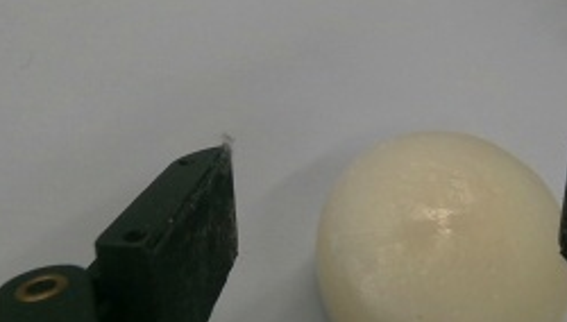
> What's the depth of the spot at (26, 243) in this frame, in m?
0.156
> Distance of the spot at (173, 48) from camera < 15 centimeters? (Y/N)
N
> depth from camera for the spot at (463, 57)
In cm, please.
19.6
